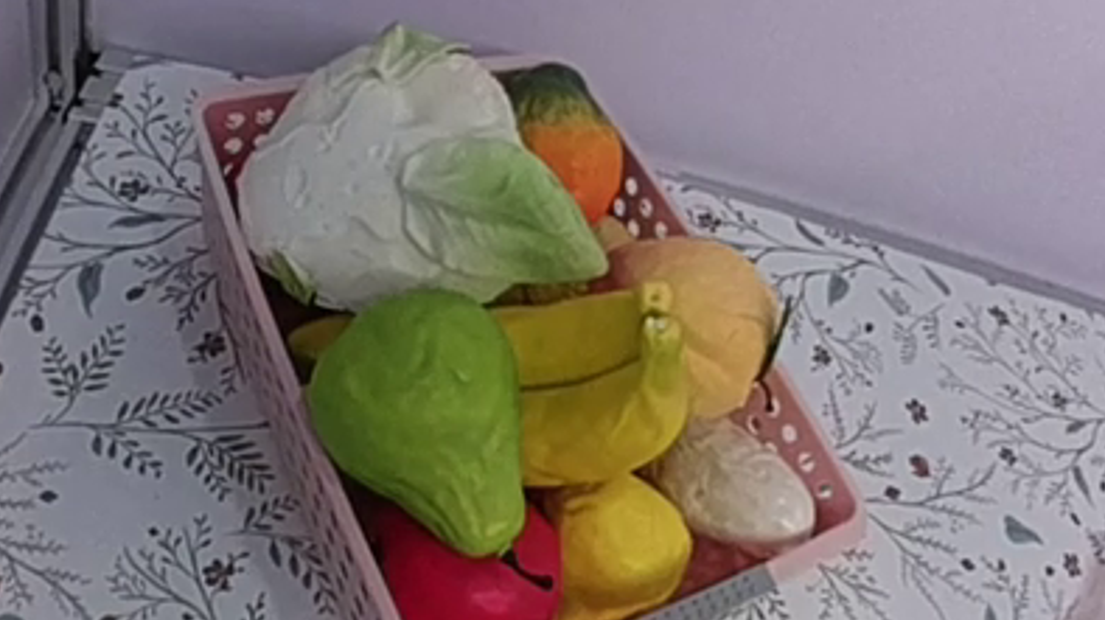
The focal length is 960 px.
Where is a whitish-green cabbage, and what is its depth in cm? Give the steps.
Location: (399, 175)
Opposite edges: (280, 284), (520, 133)
Apparent span = √((520 − 280)² + (284 − 133)²) = 284 px
True span ≈ 10.8 cm
Depth = focal length × true span ÷ apparent span = 960 × 10.8 ÷ 284 = 36.5 cm
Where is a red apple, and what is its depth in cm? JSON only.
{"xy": [464, 604], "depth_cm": 31.6}
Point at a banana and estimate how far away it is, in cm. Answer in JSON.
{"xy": [598, 399], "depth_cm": 32.7}
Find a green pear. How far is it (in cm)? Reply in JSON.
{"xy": [422, 413], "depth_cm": 29.8}
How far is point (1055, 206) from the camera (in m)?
0.620
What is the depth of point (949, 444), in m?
0.526
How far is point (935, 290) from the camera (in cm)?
61.0
